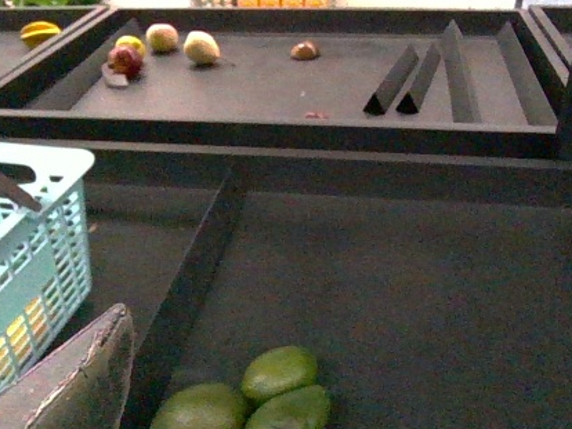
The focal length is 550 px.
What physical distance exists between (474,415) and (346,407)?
0.130 meters

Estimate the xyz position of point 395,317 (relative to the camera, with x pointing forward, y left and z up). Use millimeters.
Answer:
(668, -134, -126)

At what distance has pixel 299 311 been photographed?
684mm

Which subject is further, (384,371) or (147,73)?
(147,73)

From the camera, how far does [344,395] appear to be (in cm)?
57.8

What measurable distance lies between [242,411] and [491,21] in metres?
1.387

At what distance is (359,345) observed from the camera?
0.633 metres

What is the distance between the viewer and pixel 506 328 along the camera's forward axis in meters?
0.645

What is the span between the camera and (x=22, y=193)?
501 mm

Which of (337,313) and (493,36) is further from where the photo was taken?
(493,36)

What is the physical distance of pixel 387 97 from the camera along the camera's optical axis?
45.75 inches

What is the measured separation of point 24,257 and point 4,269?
36 millimetres

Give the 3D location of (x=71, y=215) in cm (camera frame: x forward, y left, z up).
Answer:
(61.8, 23.7, -0.1)

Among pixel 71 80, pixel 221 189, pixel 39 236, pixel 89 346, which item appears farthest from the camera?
pixel 71 80

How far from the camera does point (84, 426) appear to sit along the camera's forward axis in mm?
84

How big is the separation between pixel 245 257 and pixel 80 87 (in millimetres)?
792

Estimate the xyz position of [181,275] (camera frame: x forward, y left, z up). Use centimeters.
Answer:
(68.0, 12.6, -7.4)

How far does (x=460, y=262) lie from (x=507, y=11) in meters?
1.067

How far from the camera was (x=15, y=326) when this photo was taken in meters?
0.558

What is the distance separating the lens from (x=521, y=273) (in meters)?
0.723

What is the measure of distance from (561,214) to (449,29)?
2.732ft

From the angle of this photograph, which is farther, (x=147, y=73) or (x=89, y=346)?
(x=147, y=73)

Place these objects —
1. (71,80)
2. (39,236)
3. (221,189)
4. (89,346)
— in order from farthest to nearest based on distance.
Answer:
(71,80), (221,189), (39,236), (89,346)
